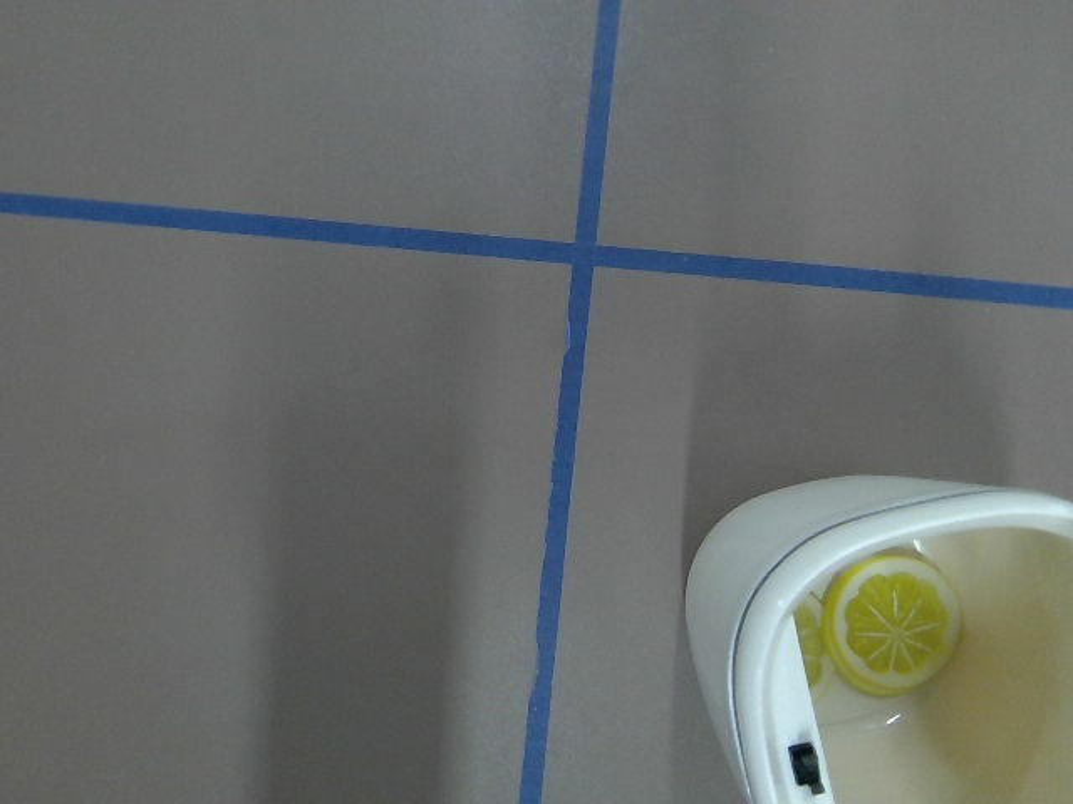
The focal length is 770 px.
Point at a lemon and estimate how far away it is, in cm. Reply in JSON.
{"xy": [892, 615], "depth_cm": 34.8}
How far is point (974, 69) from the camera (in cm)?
36.1
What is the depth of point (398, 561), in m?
0.362
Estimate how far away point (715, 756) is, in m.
0.357
